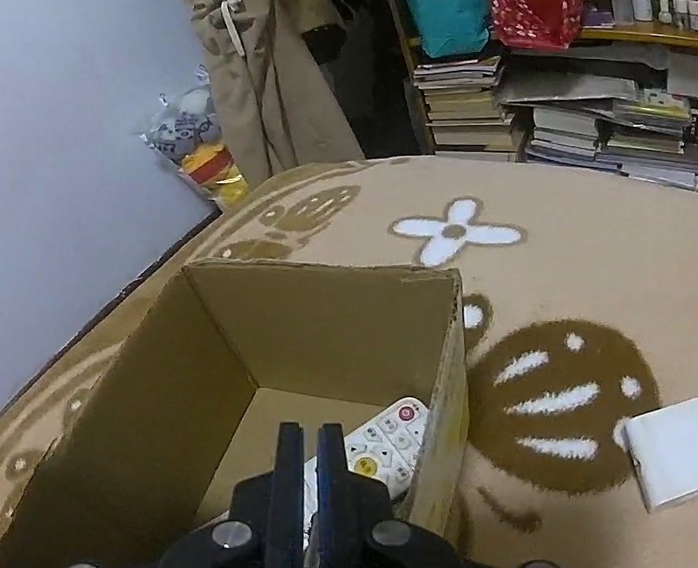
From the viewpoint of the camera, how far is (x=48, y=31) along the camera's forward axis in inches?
34.29

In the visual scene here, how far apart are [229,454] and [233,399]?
34 millimetres

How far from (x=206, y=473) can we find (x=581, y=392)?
0.713 feet

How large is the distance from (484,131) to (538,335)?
861 millimetres

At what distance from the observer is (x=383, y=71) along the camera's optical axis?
3.678 feet

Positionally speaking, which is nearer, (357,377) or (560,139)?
(357,377)

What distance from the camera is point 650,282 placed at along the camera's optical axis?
28.5cm

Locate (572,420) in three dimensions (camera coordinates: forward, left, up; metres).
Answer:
(0.232, -0.120, -0.070)

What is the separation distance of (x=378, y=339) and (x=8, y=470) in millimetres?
347

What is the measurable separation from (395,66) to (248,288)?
101.6cm

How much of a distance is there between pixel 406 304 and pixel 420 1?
0.875 meters

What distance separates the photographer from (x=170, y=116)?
1103 mm

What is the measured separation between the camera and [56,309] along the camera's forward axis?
1.044m

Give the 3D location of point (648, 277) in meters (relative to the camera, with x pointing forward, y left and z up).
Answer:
(0.289, -0.207, 0.008)

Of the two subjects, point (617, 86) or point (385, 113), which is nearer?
point (617, 86)

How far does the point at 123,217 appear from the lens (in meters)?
1.144

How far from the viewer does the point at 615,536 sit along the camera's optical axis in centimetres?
18.0

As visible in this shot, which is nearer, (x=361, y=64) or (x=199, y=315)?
(x=199, y=315)

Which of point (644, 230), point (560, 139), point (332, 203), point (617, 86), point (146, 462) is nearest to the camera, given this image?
point (146, 462)

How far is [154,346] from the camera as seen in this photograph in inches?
8.61

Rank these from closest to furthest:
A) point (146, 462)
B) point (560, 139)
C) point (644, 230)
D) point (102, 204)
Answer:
point (146, 462)
point (644, 230)
point (560, 139)
point (102, 204)

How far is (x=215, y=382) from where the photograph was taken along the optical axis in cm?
26.3

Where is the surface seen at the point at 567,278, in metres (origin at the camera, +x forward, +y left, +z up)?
(0.308, -0.149, 0.005)
